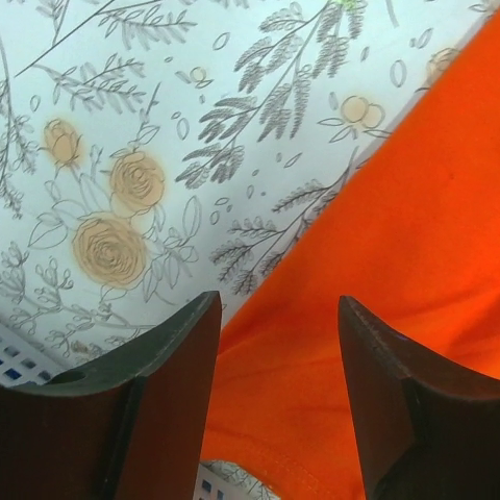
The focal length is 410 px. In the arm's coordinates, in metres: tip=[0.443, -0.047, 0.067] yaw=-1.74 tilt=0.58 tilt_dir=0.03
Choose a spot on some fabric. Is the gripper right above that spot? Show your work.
Fabric: at (475, 233)
Going straight down, the gripper lands at: (290, 264)
Gap right in the picture ≈ 0.080 m
Gap up in the picture ≈ 0.018 m
Picture right, in the arm's axes = (cos(yaw), sin(yaw)) = (cos(-1.74), sin(-1.74)) = (-0.168, -0.986)
Picture up, in the arm's axes = (-sin(yaw), cos(yaw)) = (0.986, -0.168)
Move = gap right * picture right + gap up * picture up = 0.080 * (-0.168, -0.986) + 0.018 * (0.986, -0.168) = (0.004, -0.082) m
Target = tip + move = (0.443, -0.047) + (0.004, -0.082) = (0.447, -0.129) m
Distance to move = sqrt(0.004^2 + (-0.082)^2) = 0.082 m
Lined up (within 0.02 m)? 0.082 >= 0.02, so no
